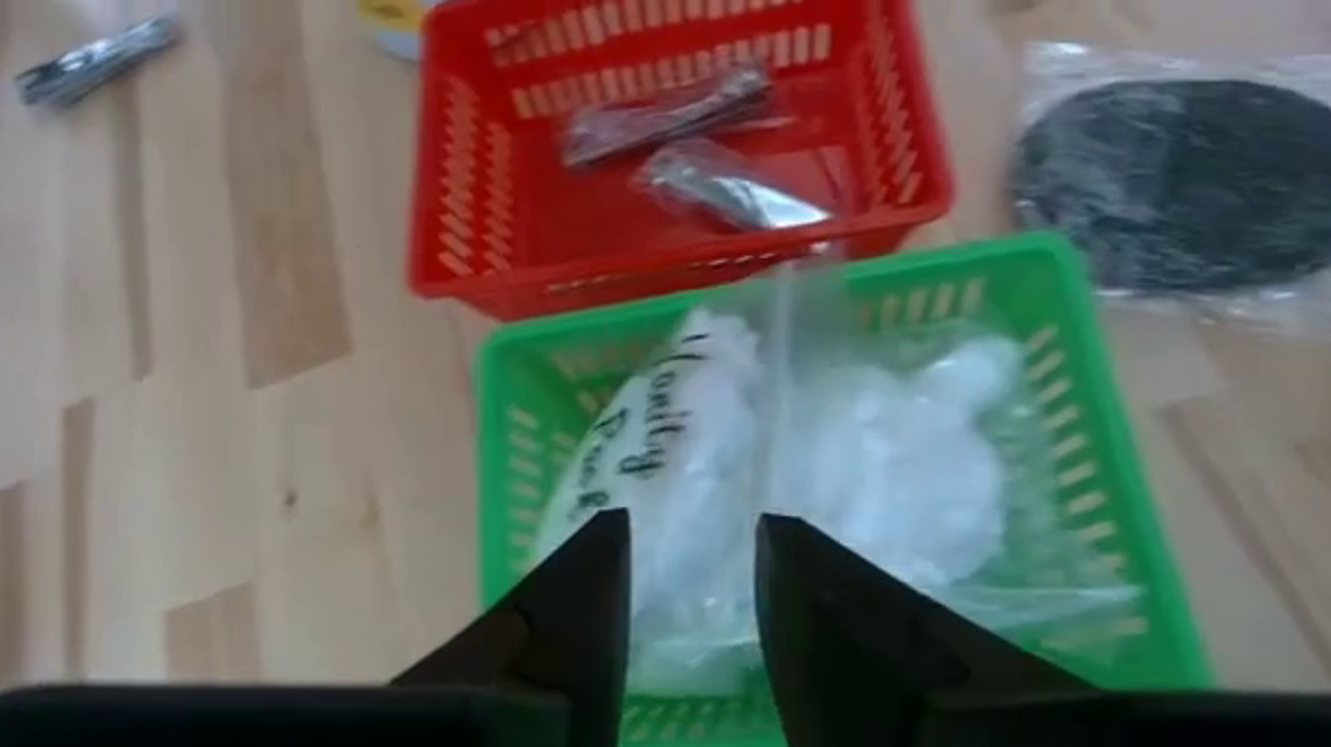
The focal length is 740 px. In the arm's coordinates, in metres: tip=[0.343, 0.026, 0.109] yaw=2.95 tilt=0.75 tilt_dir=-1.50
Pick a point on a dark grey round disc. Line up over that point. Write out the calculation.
Dark grey round disc: at (1182, 173)
Going straight down, the gripper lands at: (725, 576)
Gap right in the image ≈ 0.138 m
Gap up in the image ≈ 0.127 m
Image right, in the arm's axes = (cos(yaw), sin(yaw)) = (cos(2.95), sin(2.95)) = (-0.982, 0.190)
Image up, in the arm's axes = (-sin(yaw), cos(yaw)) = (-0.190, -0.982)
Move = gap right · image right + gap up · image up = 0.138 · (-0.982, 0.190) + 0.127 · (-0.190, -0.982) = (-0.160, -0.098) m
Target = tip + move = (0.343, 0.026) + (-0.160, -0.098) = (0.183, -0.072) m
Distance to move = √((-0.160)² + (-0.098)²) = 0.188 m
Lined up already (within 0.02 m)? 0.188 ≥ 0.02, so no
